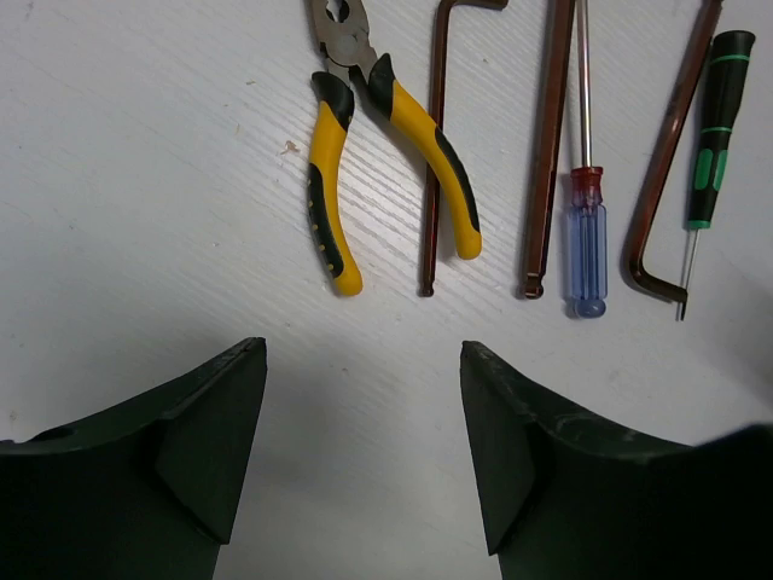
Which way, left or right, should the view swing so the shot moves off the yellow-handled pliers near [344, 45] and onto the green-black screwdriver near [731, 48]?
Right.
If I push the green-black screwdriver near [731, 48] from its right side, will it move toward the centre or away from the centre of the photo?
Toward the centre.
